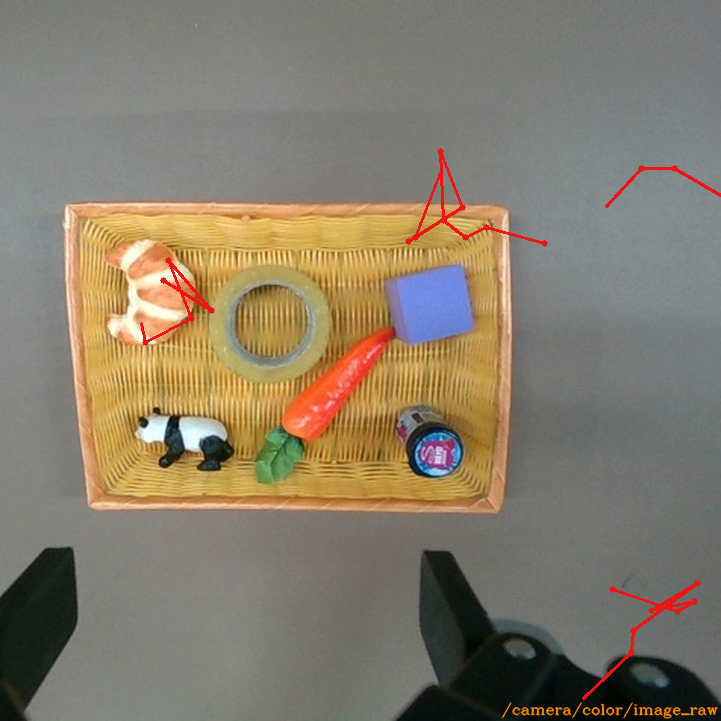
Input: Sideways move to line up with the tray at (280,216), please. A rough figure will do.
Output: right by 6 mm
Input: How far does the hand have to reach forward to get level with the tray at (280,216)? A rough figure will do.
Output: 371 mm
